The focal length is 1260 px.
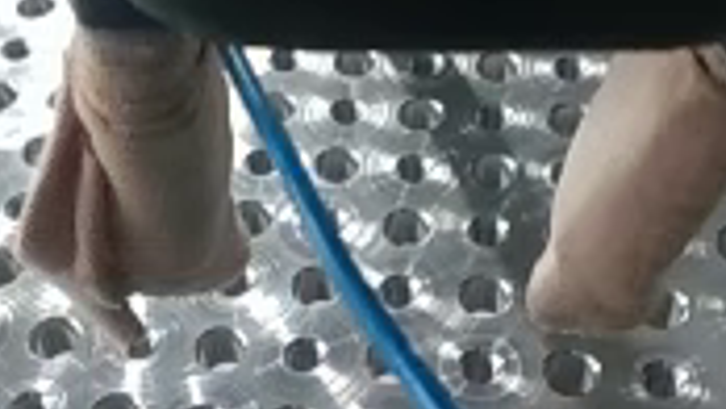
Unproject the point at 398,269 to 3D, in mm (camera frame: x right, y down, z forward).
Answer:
(6, 11, 217)

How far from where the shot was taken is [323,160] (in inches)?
9.27

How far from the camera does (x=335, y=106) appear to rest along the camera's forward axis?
0.24 metres

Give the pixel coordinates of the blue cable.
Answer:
[427, 402]

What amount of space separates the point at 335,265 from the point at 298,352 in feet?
0.05

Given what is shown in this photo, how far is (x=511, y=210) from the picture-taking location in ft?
0.74

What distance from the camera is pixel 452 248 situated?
220 mm

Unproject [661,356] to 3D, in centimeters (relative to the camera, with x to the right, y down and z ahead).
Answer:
(4.7, 2.4, 20.3)

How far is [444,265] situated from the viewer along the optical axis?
0.22 meters

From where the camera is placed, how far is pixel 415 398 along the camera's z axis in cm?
19.8

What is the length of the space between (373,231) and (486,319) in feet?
0.09

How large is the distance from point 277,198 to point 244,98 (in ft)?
0.08

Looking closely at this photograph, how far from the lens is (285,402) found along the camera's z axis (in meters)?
0.20

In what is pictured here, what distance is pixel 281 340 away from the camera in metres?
0.21

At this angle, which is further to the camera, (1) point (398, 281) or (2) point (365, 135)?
(2) point (365, 135)

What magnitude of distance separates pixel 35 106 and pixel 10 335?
0.06m
